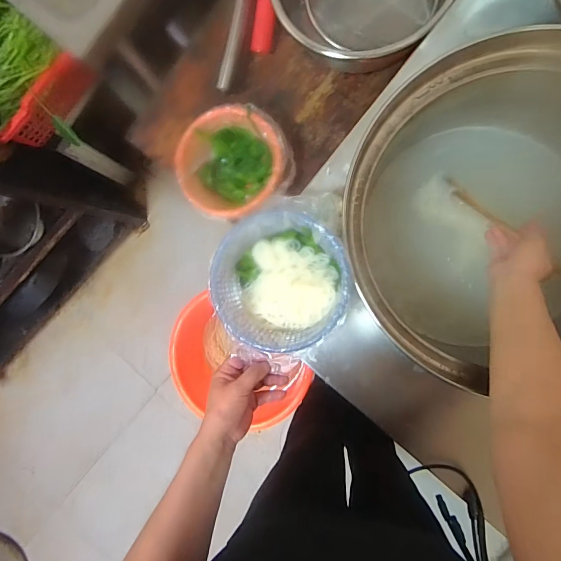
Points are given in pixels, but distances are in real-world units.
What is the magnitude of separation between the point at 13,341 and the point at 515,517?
1.672 metres

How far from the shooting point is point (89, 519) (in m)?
1.686

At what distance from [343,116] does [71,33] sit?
53.4 centimetres

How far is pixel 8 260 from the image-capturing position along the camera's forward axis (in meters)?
1.120

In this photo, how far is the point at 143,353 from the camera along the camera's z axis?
1.484 metres

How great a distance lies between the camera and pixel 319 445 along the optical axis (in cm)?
86.9

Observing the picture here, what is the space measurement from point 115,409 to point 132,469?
26.3cm

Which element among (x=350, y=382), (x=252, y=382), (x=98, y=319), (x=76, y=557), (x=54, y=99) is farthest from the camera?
(x=76, y=557)

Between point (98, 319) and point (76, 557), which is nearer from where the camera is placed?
point (98, 319)

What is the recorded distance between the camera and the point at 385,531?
75.0 cm

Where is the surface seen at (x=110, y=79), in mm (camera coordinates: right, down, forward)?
(-431, -511, 1003)

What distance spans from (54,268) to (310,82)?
101.4 cm

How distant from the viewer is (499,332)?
0.486 metres

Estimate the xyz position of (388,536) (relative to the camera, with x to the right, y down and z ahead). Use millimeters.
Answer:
(203, 481, 742)

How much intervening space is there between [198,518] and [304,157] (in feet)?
1.900

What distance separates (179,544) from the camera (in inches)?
18.18

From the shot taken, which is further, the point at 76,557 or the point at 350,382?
the point at 76,557

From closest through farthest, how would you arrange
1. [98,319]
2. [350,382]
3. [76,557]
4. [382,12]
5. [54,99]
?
1. [350,382]
2. [382,12]
3. [54,99]
4. [98,319]
5. [76,557]

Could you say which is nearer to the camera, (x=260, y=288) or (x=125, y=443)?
(x=260, y=288)

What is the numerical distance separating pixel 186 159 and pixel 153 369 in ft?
3.430

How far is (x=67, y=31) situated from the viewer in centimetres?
73.9

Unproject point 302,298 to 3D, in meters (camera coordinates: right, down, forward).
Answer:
(0.029, 0.025, 0.537)

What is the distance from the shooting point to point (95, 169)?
1.220m
